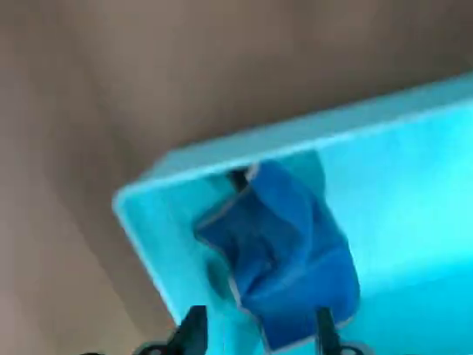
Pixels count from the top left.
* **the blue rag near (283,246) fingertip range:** 14.3 cm.
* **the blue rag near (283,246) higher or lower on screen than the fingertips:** Higher.
